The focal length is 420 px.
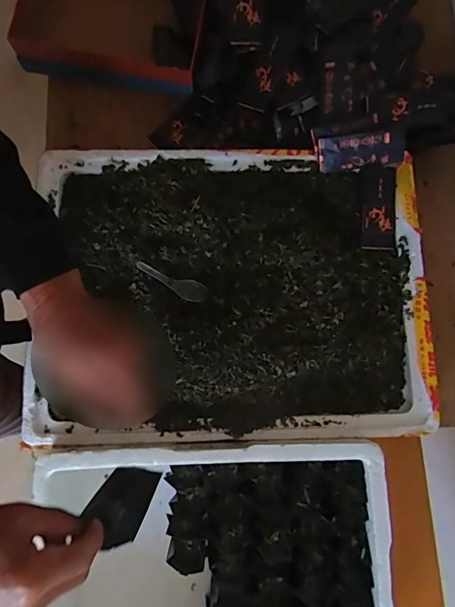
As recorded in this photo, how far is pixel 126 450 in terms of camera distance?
1.837 ft

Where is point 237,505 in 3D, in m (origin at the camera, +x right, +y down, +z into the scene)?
(0.014, 0.273, 0.572)

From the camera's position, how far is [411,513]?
731mm

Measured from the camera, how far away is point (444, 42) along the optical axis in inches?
31.05

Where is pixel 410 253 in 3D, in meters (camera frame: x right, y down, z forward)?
(0.290, -0.079, 0.672)

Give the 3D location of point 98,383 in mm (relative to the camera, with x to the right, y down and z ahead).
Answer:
(-111, 69, 364)

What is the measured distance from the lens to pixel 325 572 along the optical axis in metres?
0.559

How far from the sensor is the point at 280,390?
0.620 m

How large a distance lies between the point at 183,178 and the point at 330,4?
0.371 m

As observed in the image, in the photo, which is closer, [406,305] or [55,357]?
[55,357]

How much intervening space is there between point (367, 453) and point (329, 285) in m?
0.239

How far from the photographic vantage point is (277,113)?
0.690 metres

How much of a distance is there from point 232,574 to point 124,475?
8.44 inches

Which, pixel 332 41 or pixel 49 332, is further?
pixel 332 41

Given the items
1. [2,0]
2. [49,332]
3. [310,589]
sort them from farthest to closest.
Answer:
[2,0] → [310,589] → [49,332]

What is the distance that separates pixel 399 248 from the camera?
0.678 meters

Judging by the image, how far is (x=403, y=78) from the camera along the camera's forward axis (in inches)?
29.48

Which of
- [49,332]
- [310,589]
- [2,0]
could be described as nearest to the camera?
[49,332]

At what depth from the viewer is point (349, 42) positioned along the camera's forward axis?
2.253 feet

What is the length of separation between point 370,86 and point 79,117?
48.5cm

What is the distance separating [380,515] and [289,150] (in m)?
0.546

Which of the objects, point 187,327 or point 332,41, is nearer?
point 187,327

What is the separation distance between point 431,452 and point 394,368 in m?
0.321
